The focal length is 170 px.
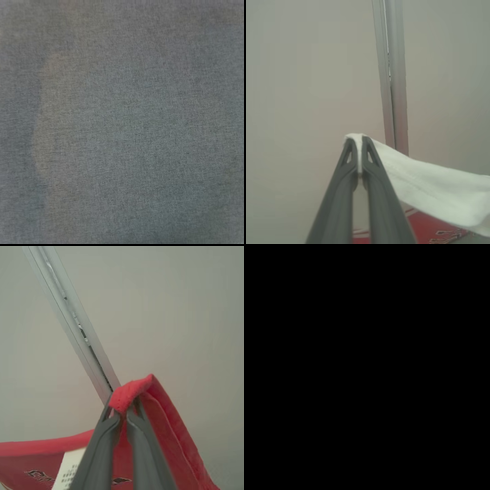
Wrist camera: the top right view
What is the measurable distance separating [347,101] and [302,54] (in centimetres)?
12.5

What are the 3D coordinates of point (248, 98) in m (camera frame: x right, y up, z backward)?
(-0.205, 0.041, -0.276)

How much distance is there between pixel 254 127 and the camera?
0.287m

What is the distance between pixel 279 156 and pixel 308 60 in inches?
7.64

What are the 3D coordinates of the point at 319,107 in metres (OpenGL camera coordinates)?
(-0.099, 0.029, -0.338)

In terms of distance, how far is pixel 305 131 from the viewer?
13.12 inches

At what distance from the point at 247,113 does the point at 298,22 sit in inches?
7.23

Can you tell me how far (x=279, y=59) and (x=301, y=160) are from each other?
0.652ft

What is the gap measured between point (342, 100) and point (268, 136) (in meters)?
0.161

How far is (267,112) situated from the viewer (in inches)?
11.56

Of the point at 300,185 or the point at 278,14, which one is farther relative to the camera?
the point at 300,185

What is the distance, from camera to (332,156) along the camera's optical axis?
0.372 meters

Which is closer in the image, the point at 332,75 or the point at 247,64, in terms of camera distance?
the point at 247,64

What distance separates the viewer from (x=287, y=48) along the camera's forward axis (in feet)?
0.952

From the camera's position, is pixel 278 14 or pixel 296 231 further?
pixel 296 231

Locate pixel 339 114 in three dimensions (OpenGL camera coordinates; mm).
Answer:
(-62, 17, -363)

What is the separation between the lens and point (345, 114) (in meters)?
0.370

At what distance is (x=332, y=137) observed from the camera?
365 millimetres

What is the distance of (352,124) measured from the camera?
38.2cm

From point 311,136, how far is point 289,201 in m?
0.149

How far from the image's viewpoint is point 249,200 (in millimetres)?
299
